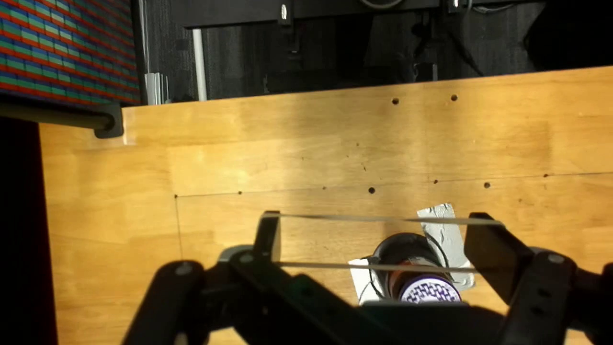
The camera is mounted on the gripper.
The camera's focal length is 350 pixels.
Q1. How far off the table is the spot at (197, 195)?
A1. Its height is 0.0cm.

